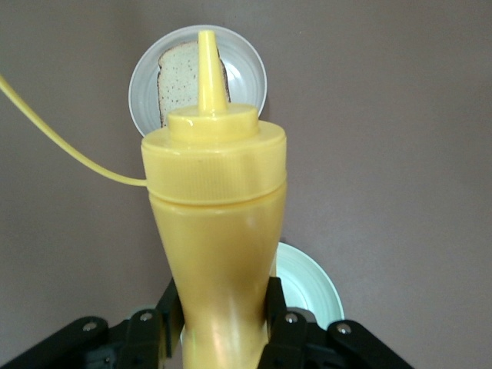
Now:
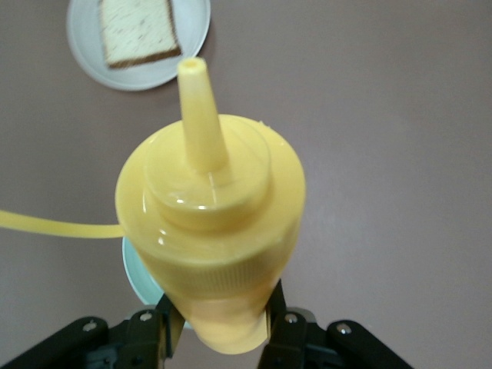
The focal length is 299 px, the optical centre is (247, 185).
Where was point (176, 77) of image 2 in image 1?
hidden
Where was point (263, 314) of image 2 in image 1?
moved
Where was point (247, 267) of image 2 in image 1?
moved
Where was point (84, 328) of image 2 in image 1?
on the gripper
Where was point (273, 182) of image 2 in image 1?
moved
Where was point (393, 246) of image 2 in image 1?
[466, 320]
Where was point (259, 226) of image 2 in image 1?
moved
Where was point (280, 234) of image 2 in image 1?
moved
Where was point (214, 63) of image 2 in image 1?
hidden
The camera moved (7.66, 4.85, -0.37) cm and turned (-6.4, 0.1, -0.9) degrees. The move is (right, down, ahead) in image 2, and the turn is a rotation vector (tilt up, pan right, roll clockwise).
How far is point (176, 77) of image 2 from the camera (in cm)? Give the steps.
Same point in image 1: hidden, so can't triangulate
Depth ≈ 41.6 cm
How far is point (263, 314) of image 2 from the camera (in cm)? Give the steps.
Same point in image 1: it moved, so can't triangulate
Depth ≈ 14.9 cm
